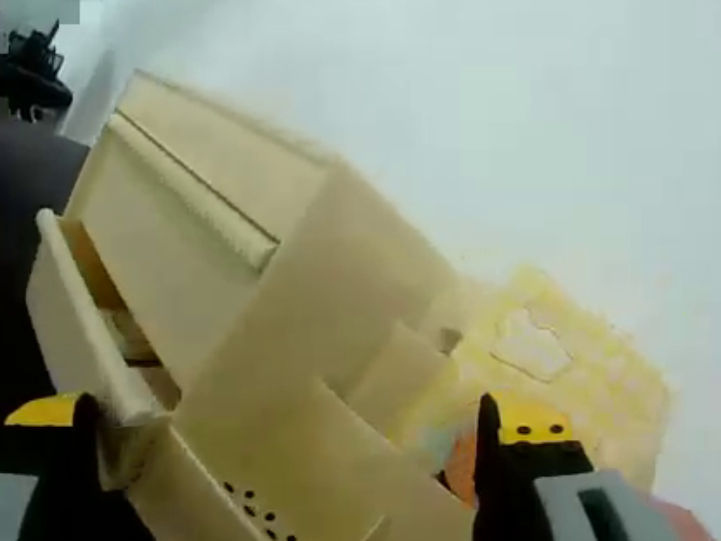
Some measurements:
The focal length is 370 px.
Find the depth of the cabinet at [260, 266]. A rough figure will do. Tell me briefly. I'd say 4 inches.
What is the direct line distance between the spot at pixel [80, 113] and the drawer at [70, 311]? A rough figure will do. Tell me briefly. About 41 inches.
Is the camera more than 2 inches away from the drawer at [70, 311]? Yes or no? Yes.
Is it the spot at pixel [517, 26] or the spot at pixel [406, 267] that's farther from the camera? Tell me briefly. The spot at pixel [517, 26] lies farther out.
